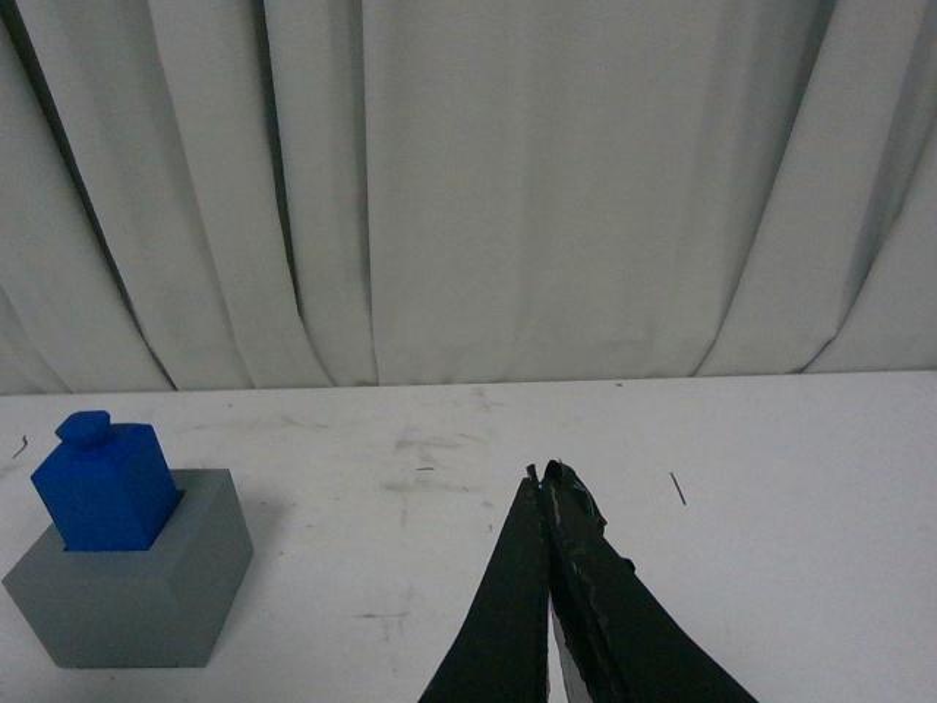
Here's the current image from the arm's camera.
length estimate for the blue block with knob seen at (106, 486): 3 inches
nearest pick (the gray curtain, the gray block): The gray block
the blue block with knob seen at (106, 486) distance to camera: 12 inches
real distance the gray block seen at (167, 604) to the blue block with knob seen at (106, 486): 3 inches
